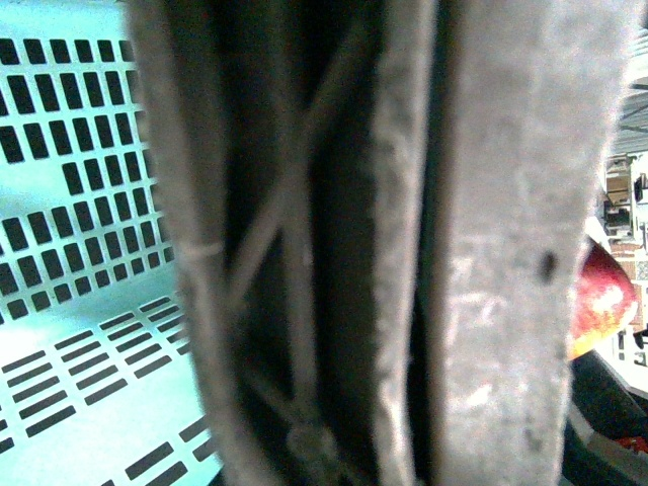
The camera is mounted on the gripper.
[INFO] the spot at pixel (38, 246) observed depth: 253 mm
